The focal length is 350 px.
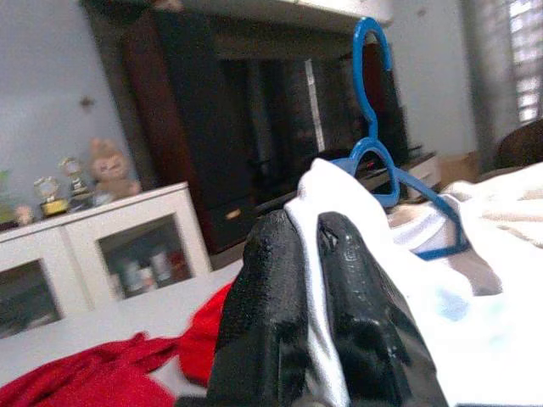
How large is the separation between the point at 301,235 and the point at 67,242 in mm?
986

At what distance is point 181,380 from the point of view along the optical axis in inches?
14.69

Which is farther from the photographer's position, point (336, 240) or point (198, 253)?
point (198, 253)

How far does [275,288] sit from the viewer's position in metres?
0.064

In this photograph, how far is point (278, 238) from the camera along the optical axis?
7.5 cm

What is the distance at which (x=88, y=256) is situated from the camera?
3.028 feet

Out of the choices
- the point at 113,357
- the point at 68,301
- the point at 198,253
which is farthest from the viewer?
the point at 198,253

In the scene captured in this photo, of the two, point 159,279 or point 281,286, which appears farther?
point 159,279

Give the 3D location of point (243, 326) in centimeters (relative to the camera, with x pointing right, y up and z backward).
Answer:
(-0.6, -2.2, -6.1)

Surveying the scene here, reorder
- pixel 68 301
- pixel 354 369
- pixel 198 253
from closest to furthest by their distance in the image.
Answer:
pixel 354 369
pixel 68 301
pixel 198 253

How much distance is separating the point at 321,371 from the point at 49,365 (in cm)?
41.0

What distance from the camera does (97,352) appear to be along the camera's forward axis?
1.264ft

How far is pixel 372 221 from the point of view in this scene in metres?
0.109

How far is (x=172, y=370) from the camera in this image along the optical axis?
395 millimetres

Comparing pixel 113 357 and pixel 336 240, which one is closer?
pixel 336 240

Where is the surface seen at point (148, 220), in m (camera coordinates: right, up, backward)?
(-0.396, -0.053, -1.046)

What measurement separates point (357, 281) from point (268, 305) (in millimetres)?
18

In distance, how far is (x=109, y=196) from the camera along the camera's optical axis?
40.01 inches

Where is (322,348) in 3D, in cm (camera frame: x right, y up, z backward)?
(0.8, -2.7, -6.3)

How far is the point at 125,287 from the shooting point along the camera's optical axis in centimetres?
104.1

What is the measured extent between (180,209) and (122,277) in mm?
270

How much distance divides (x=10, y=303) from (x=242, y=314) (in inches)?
39.77

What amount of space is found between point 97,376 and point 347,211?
1.141ft
